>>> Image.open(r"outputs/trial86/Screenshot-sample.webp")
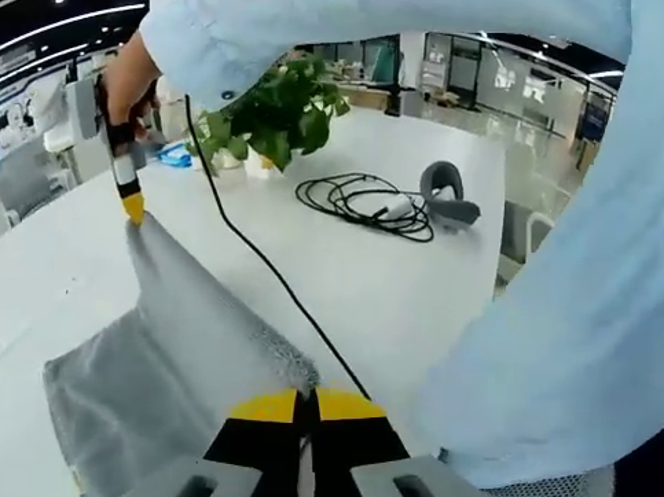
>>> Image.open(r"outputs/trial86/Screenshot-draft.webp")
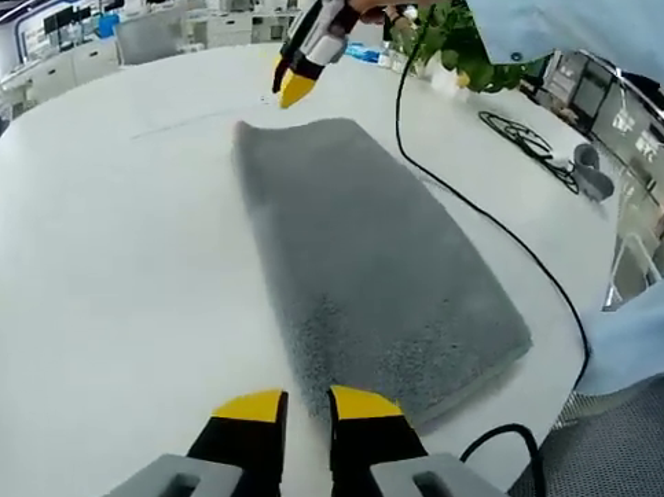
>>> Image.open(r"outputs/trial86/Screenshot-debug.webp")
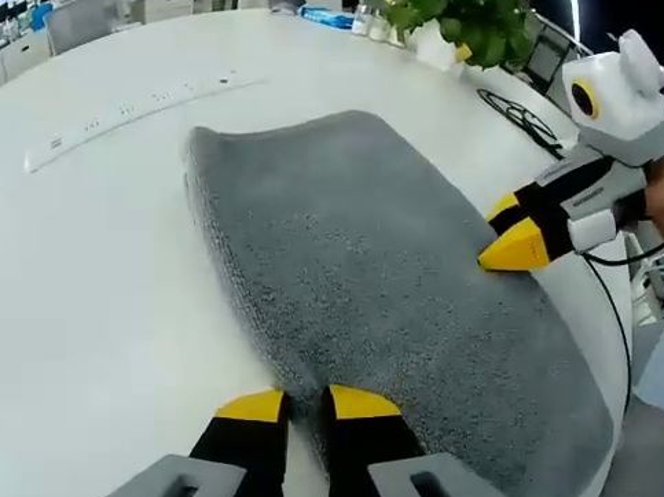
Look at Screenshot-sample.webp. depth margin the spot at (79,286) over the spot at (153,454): 17.5 centimetres
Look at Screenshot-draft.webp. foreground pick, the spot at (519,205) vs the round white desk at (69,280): The round white desk at (69,280)
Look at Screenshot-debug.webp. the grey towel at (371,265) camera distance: 14.6 centimetres
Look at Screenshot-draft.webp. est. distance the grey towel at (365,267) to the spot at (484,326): 10.6 centimetres
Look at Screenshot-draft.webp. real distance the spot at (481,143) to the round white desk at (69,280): 65.6 centimetres
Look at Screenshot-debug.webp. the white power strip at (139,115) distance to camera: 22.0 centimetres
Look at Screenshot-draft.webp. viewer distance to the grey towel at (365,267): 23.2 centimetres
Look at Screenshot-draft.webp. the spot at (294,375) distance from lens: 17.3 centimetres
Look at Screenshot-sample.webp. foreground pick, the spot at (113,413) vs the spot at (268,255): The spot at (113,413)
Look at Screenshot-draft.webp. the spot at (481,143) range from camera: 49.1 centimetres
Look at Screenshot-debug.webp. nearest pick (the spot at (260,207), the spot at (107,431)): The spot at (107,431)
